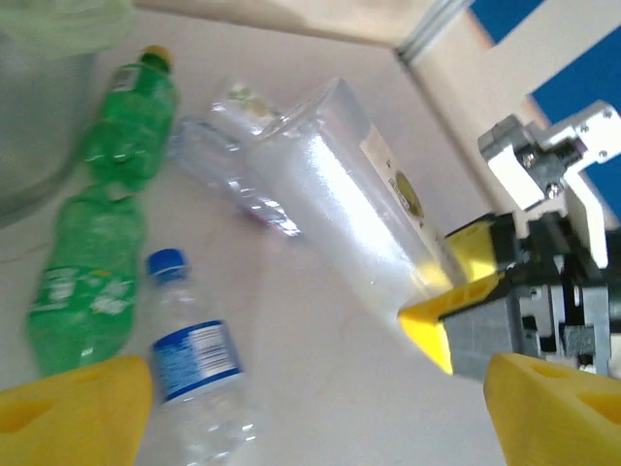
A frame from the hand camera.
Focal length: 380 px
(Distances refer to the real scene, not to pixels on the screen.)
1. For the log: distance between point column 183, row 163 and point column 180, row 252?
Just about 0.108 m.
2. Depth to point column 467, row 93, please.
Looks like 0.744 m.
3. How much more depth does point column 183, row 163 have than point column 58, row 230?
Just about 0.115 m.
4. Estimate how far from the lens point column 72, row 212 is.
Around 0.268 m.
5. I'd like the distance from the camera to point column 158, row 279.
The depth is 0.297 m.
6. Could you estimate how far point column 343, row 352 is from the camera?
0.384 m from the camera.
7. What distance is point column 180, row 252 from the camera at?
Roughly 0.315 m.
